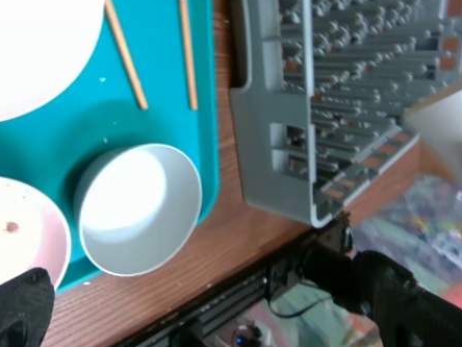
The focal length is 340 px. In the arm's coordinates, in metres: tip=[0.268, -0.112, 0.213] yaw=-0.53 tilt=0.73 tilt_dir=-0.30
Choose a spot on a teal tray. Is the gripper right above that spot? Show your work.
Teal tray: pixel (37, 149)
Where the gripper would land: (20, 143)
Gap right in the image ≈ 0.012 m
Gap up in the image ≈ -0.006 m
Image right, in the arm's axes = (cos(yaw), sin(yaw)) = (cos(-0.53), sin(-0.53)) = (0.863, -0.506)
Image up, in the arm's axes = (-sin(yaw), cos(yaw)) = (0.506, 0.863)
Move = gap right × image right + gap up × image up = 0.012 × (0.863, -0.506) + (-0.006) × (0.506, 0.863) = (0.007, -0.011) m
Goal = tip + move = (0.268, -0.112) + (0.007, -0.011) = (0.275, -0.123) m
Distance to move = √(0.007² + (-0.011)²) = 0.013 m
Lined up (within 0.02 m)? 0.013 < 0.02, so yes
